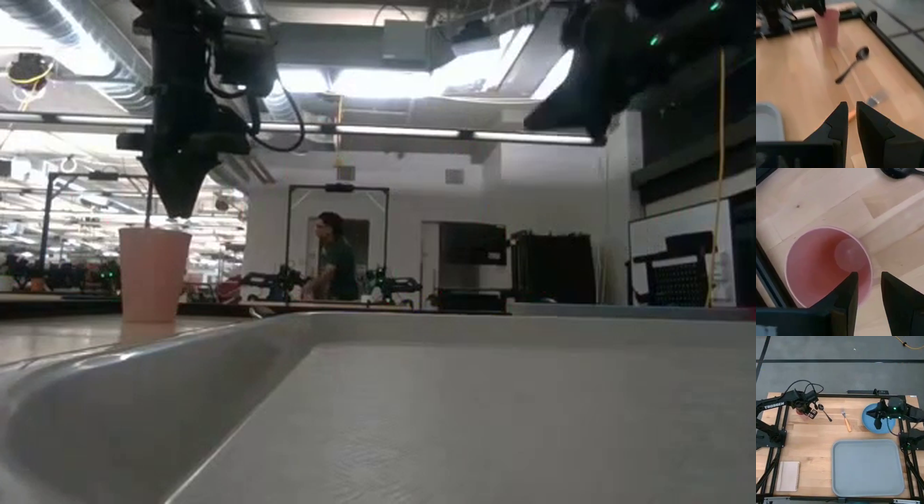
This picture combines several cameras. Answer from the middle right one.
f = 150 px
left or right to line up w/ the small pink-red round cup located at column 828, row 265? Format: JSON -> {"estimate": "left"}
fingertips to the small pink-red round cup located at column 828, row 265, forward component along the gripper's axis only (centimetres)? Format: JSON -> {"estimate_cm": 10.1}
